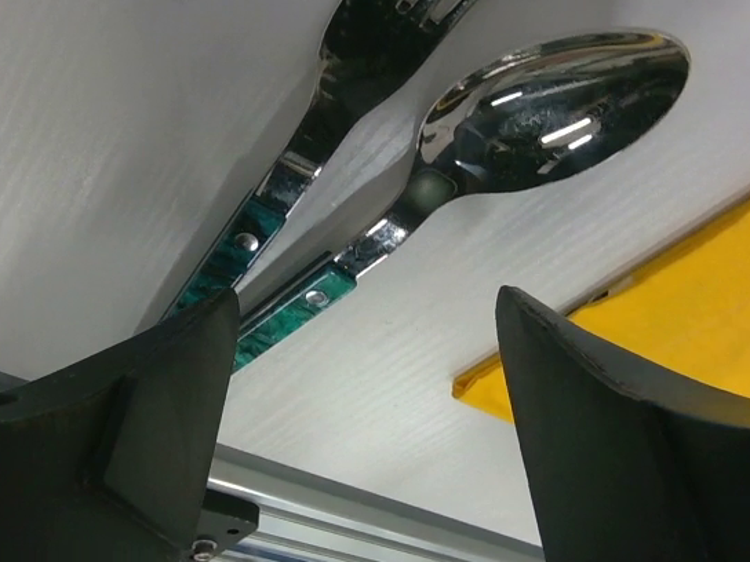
Which way should the yellow cloth at pixel 707,310 slide to get farther from the centre of the photo, right or left?
Options: left | right
right
If x-coordinates increased from the right edge toward the left edge, would the spoon at pixel 561,103 have a higher x-coordinate than the fork at pixel 383,32?
Options: no | yes
no
If the gripper swept sideways toward the spoon at pixel 561,103, which of its sides, right or left, would the gripper reach last, as seen from the camera?
Options: left | right
right
If the yellow cloth at pixel 707,310 were shoved to the right across the picture, would it head toward the middle or the edge?
Options: the middle | the edge
the edge
